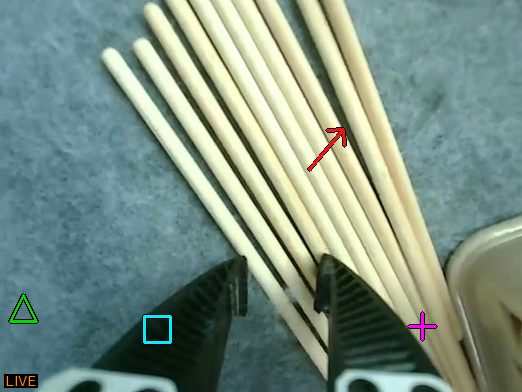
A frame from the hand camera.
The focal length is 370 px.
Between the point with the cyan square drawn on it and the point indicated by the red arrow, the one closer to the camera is the point with the cyan square drawn on it.
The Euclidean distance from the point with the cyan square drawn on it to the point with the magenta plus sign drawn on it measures 9.4 cm.
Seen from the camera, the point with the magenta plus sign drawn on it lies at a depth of 13.3 cm.
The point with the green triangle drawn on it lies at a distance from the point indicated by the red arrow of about 13.0 cm.
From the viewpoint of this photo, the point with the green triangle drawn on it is 13.3 cm away.
